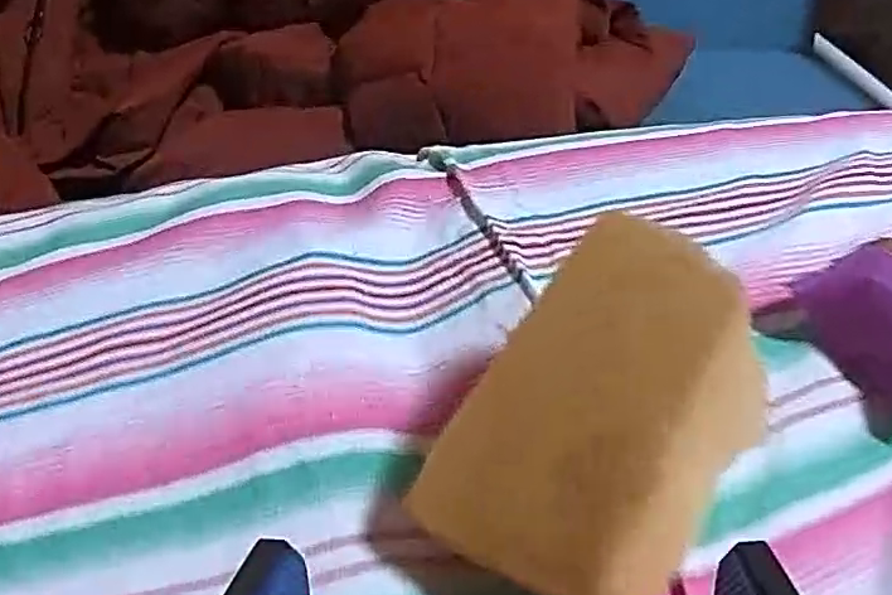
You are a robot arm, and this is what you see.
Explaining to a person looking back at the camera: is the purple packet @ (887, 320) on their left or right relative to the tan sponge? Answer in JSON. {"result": "left"}
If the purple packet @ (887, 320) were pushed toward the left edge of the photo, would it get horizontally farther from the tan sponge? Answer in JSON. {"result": "no"}
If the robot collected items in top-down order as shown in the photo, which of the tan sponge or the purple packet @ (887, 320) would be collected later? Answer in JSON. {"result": "the tan sponge"}
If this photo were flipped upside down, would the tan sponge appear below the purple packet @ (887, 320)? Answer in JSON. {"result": "no"}
